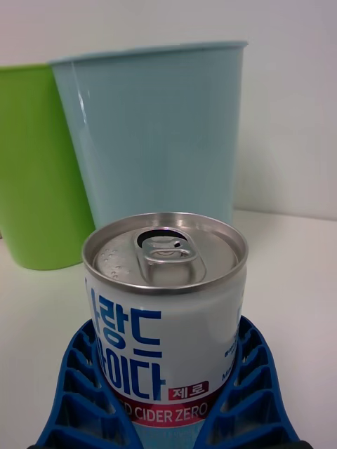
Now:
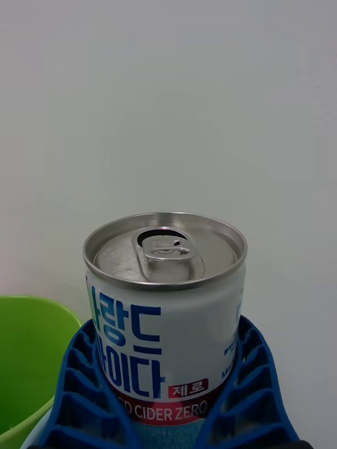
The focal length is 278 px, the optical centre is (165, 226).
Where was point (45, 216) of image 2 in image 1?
[32, 24]
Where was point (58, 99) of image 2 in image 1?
out of view
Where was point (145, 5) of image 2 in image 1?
out of view
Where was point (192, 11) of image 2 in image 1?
out of view
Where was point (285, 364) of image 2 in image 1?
[242, 82]
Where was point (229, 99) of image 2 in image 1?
out of view
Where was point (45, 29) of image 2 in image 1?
out of view
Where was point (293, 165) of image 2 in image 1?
out of view
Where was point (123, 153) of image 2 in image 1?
out of view
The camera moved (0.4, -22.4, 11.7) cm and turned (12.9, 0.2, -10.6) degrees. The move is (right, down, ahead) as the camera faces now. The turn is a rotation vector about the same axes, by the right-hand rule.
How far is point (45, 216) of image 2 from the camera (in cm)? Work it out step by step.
Match in image 1: (32, 24)
Lens distortion: too large to triangulate
Depth by eye ≈ 35.3 cm
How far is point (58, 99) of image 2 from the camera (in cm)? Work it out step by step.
Match in image 1: out of view, so can't triangulate
Depth by eye ≈ 31.8 cm
